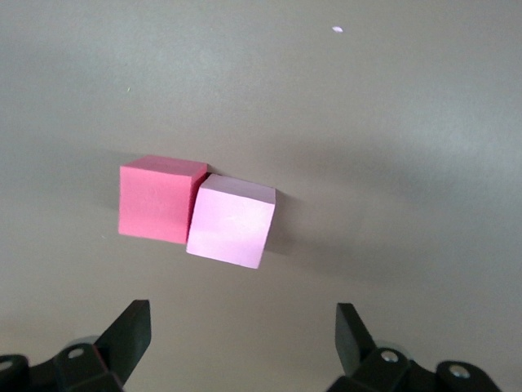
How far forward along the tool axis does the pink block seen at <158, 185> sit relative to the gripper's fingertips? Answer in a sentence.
Along the tool axis, the pink block seen at <158, 185> sits beyond the tool tip by 9.9 cm.
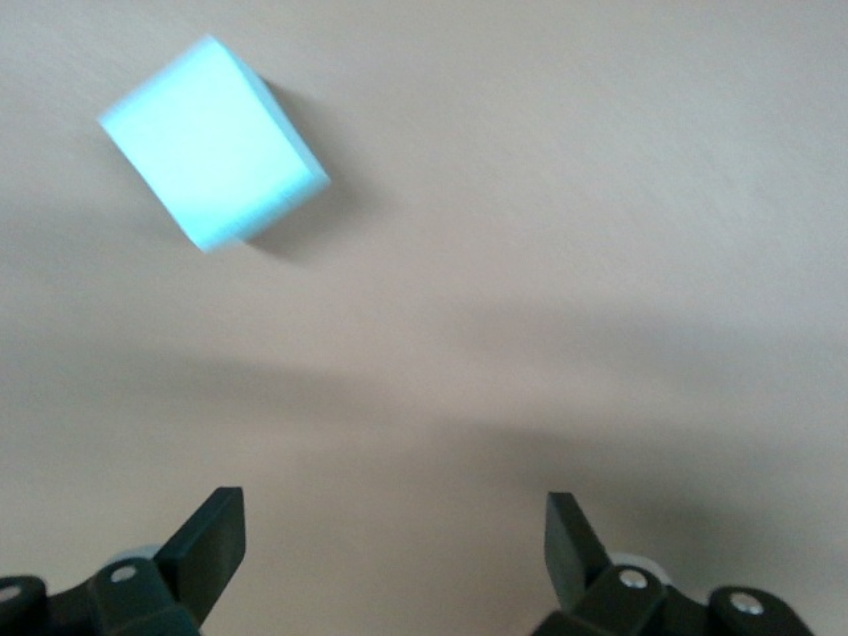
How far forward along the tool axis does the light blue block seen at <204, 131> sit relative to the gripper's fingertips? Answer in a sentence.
Along the tool axis, the light blue block seen at <204, 131> sits beyond the tool tip by 5.7 cm.
